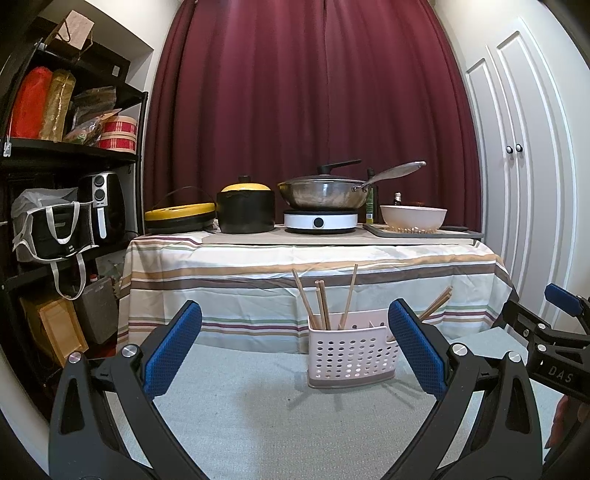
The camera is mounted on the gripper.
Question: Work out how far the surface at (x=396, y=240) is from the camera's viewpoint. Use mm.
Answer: Close to 627 mm.

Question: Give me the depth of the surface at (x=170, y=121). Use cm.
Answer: The camera is 99.4 cm from the surface at (x=170, y=121).

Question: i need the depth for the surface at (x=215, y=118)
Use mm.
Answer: It's about 1001 mm away.

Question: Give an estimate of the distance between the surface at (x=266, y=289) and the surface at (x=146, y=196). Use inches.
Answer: About 35.4 in apart.

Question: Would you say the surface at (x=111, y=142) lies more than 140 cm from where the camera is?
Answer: No

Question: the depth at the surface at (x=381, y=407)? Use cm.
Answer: The surface at (x=381, y=407) sits about 31.2 cm away.

